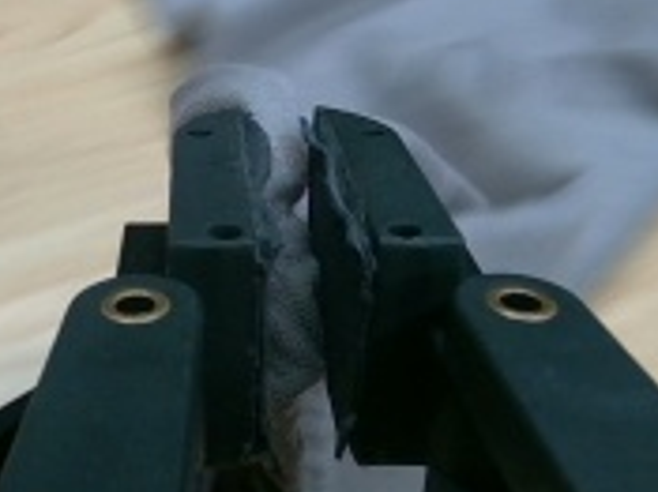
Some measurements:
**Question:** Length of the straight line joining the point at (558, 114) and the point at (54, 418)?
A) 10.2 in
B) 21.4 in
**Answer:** A

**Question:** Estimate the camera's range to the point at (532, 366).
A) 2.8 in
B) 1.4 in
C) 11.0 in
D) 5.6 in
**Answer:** A

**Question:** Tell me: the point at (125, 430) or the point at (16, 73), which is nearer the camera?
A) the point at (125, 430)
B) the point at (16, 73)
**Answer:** A

